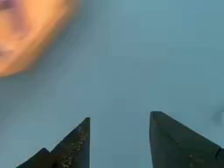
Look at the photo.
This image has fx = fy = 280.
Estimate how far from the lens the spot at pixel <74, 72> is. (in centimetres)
It's about 19.6 centimetres away.

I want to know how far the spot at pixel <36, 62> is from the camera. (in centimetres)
It's roughly 19.6 centimetres from the lens.

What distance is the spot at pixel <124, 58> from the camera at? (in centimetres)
19.5 centimetres.

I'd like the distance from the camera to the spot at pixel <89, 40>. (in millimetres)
About 197 millimetres from the camera.

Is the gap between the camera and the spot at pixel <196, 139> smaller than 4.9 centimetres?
No

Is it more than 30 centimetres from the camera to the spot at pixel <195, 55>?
No

